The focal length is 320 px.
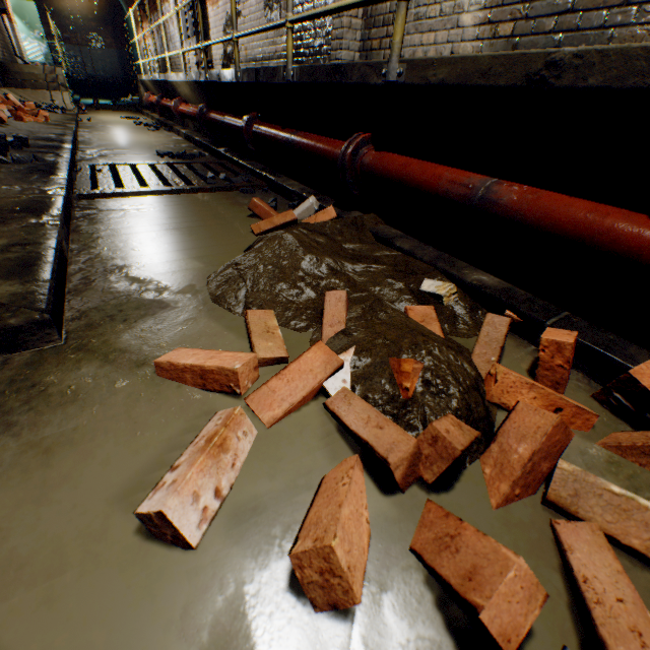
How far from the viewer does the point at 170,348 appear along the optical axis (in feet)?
3.93

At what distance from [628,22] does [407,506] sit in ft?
9.63

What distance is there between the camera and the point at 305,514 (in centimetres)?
75

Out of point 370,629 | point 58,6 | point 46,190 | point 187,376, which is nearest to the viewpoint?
point 370,629

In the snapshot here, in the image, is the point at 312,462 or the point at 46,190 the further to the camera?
the point at 46,190

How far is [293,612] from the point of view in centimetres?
61

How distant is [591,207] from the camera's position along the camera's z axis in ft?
3.92

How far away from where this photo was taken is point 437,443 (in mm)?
791

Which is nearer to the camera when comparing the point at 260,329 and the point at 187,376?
the point at 187,376

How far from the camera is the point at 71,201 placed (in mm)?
2467

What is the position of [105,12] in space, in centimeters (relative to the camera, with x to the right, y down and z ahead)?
(-1227, -1743, 1814)

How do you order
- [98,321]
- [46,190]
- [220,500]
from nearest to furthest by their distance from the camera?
1. [220,500]
2. [98,321]
3. [46,190]

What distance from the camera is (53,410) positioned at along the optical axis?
94cm

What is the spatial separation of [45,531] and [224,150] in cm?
472

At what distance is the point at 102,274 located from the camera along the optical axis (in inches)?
63.9

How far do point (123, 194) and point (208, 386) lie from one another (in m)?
2.49

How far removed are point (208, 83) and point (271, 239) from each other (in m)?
4.08

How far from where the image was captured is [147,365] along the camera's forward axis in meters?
1.12

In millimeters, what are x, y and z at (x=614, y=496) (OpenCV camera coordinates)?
(680, 401, 762)

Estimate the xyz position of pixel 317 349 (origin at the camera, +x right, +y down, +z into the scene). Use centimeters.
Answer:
(-3, 8, 108)

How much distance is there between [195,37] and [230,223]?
8.30m

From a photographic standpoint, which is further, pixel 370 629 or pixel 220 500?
pixel 220 500

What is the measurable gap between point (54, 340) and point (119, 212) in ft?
5.32
